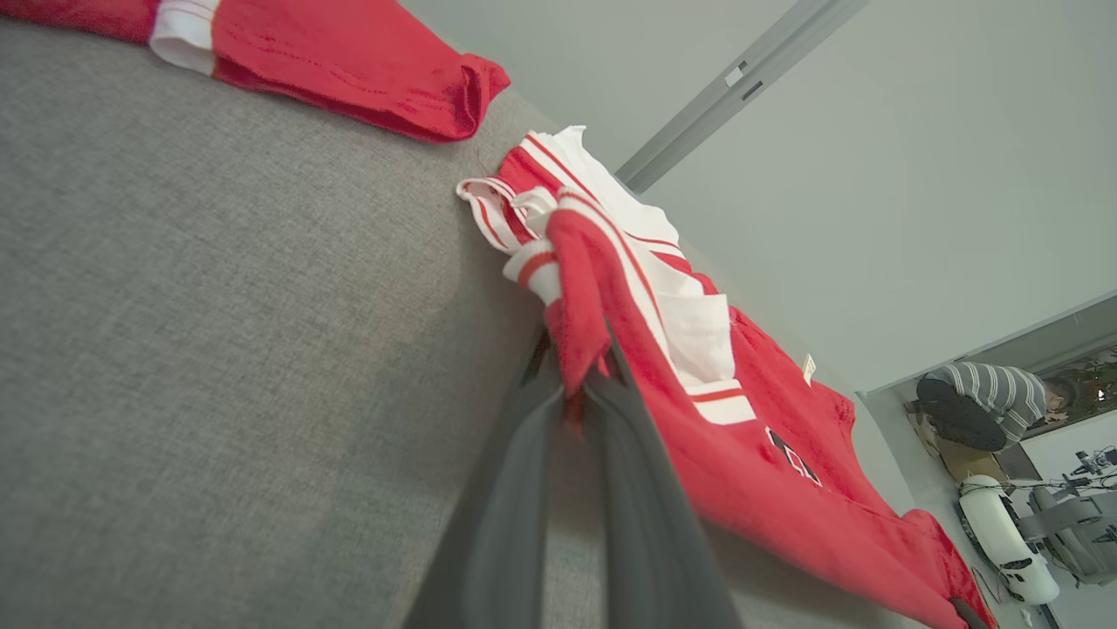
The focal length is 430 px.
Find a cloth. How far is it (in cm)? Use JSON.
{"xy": [963, 422], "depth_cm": 219.6}
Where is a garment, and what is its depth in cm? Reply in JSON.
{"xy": [1002, 387], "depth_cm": 212.2}
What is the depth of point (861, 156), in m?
0.632
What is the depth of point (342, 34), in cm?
17.6
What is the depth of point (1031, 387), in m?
2.077
